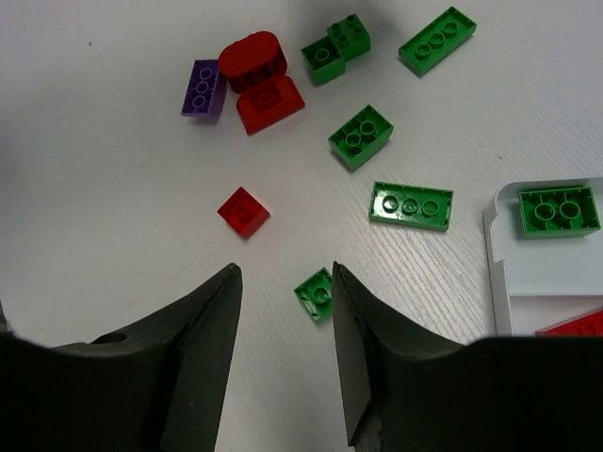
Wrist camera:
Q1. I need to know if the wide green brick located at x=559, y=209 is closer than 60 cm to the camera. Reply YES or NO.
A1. YES

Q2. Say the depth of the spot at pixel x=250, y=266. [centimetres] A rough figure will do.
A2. 33 cm

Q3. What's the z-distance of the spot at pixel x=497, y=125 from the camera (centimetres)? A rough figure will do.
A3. 31 cm

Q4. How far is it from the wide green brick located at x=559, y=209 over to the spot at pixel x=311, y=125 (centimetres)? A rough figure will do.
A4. 22 cm

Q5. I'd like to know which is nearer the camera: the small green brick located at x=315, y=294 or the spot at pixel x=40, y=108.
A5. the small green brick located at x=315, y=294

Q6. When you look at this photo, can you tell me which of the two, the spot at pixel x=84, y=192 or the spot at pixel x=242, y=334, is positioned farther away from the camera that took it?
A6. the spot at pixel x=84, y=192

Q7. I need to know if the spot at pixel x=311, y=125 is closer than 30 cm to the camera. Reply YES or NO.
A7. NO

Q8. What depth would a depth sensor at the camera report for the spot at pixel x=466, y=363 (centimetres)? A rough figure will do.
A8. 4 cm

